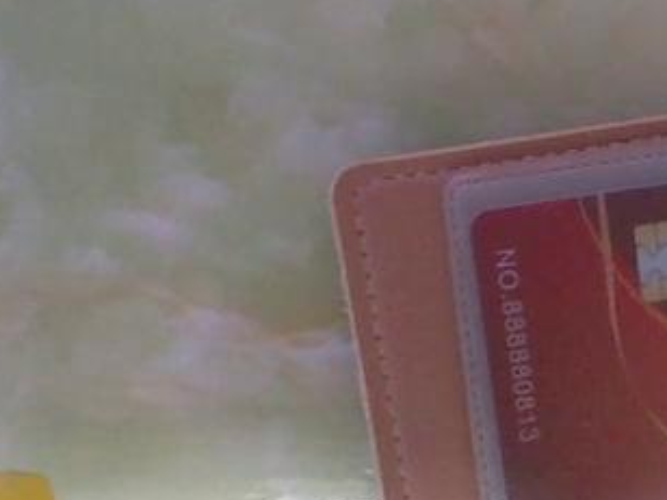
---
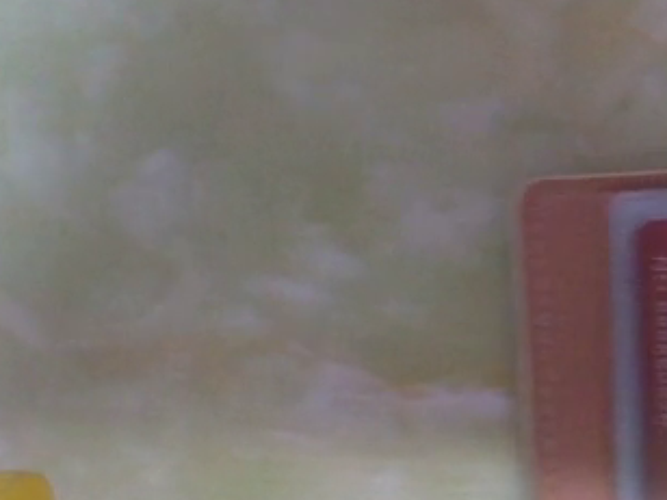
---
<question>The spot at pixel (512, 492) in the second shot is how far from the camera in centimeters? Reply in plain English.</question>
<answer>Estimated at 14.4 cm.</answer>
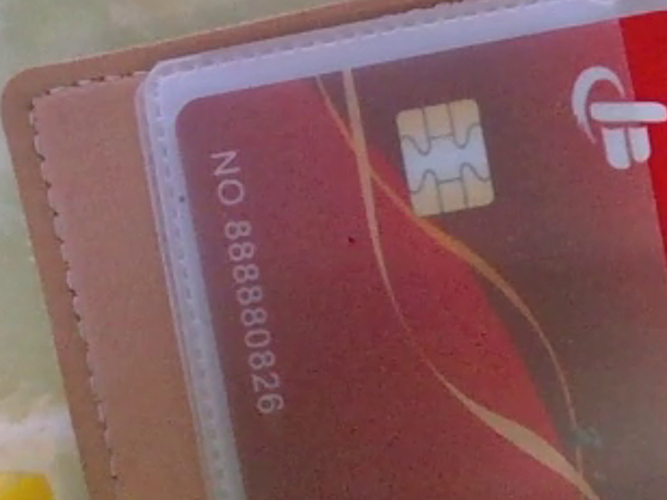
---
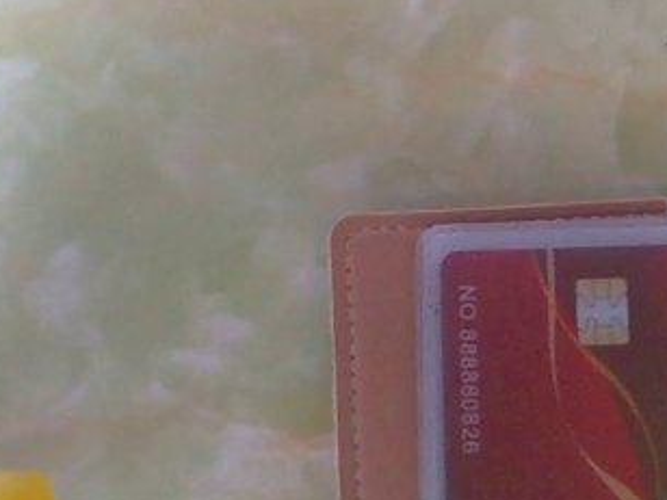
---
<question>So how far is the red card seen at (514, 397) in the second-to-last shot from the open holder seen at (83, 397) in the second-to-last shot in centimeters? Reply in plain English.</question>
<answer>Roughly 4.7 cm.</answer>
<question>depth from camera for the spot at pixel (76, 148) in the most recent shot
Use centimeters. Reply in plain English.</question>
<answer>Roughly 16.7 cm.</answer>
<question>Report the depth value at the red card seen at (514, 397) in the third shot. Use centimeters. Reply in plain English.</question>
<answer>Its depth is about 8.5 cm.</answer>
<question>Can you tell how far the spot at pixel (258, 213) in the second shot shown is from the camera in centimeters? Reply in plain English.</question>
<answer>It's roughly 14.7 cm from the lens.</answer>
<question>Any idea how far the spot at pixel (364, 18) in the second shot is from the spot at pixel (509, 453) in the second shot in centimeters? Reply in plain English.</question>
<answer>7.8 cm</answer>
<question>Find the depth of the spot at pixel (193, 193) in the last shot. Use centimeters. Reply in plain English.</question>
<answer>About 16.2 cm.</answer>
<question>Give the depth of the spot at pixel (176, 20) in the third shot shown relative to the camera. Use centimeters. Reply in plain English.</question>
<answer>10.0 cm from the camera.</answer>
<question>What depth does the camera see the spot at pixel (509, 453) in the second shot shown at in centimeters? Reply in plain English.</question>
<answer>About 14.4 cm from the camera.</answer>
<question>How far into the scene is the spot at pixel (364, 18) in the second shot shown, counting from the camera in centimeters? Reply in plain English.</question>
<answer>Maybe 14.4 cm.</answer>
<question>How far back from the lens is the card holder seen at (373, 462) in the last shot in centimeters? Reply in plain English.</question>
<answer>About 15.0 cm from the camera.</answer>
